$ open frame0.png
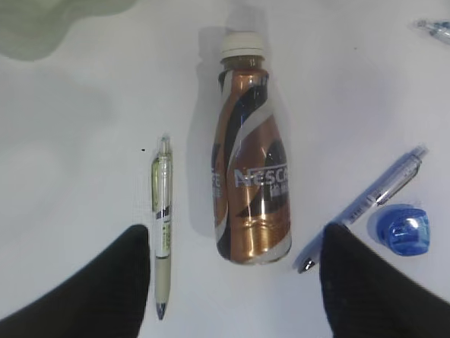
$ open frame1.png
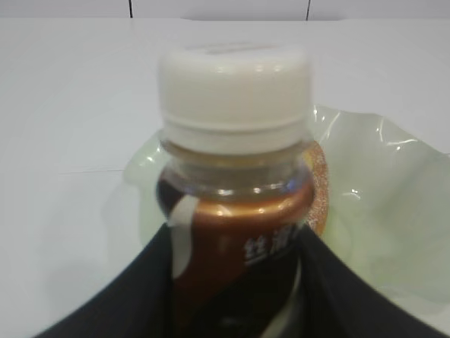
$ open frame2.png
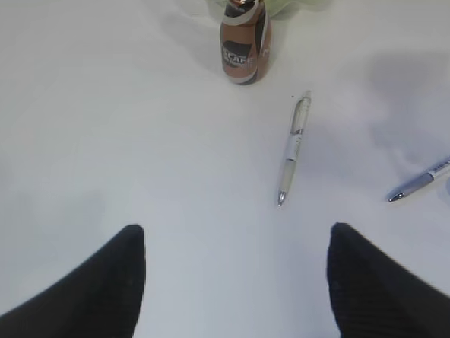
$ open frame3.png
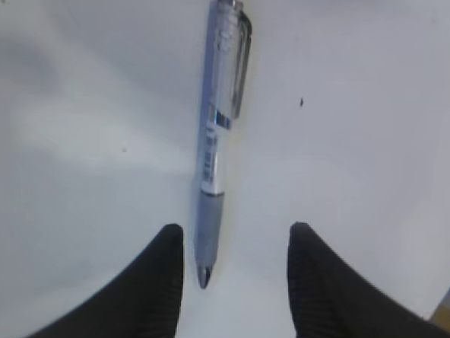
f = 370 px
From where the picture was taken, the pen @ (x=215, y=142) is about 168 mm away.
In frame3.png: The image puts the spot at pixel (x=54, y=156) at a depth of 172 mm.
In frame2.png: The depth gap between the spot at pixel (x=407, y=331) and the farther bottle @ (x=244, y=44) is 312 mm.
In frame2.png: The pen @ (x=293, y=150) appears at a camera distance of 427 mm.
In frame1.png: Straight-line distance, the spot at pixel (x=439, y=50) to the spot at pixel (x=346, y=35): 168 mm.
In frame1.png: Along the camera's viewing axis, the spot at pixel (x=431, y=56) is 635 mm out.
